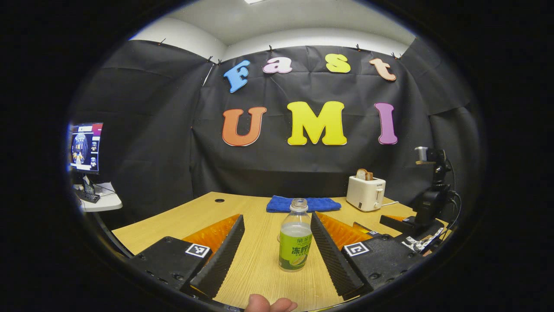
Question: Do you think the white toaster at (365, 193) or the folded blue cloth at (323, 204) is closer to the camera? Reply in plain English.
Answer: The white toaster sits closer.

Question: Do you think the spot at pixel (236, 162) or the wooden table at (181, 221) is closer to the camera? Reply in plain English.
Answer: The wooden table at (181, 221) sits closer.

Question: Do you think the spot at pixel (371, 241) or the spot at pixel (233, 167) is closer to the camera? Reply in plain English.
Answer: The spot at pixel (371, 241) sits closer.

